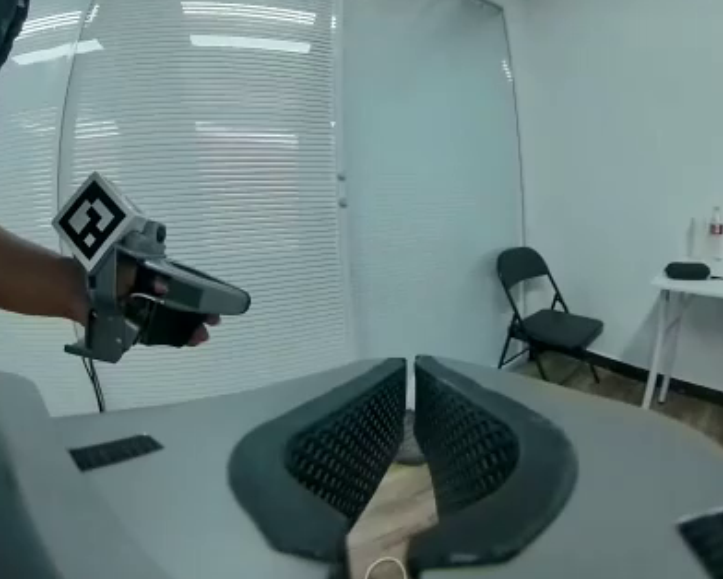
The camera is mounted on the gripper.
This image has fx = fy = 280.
how far away is pixel (209, 198) from pixel (301, 233)
Report lengths in cm. Reply in plain English. -> In the real scene, pixel (301, 233) and pixel (209, 198) are separated by 37.2 cm, point to point.
Could you tell me how far apart pixel (183, 181) and pixel (299, 214) really are in cm? Reply in plain English. -> The segment joining pixel (183, 181) and pixel (299, 214) has a length of 45.5 cm.
is the camera less than 50 cm away from pixel (168, 353) -> No
How far back from the lens is pixel (209, 198) in cm? Reply in plain English. -> The depth of pixel (209, 198) is 95.9 cm.
What is the Euclidean distance between pixel (168, 353) and pixel (644, 159) in cm? Reply in plain English. -> The distance of pixel (168, 353) from pixel (644, 159) is about 232.8 cm.
From the camera, how far is pixel (426, 56) in cm? Reply in plain English. -> The distance between the camera and pixel (426, 56) comes out to 104.2 cm.
How far away does pixel (299, 214) sit from the point where this was shot in cm? Reply in plain English. -> From where the picture was taken, pixel (299, 214) is about 107.6 cm away.
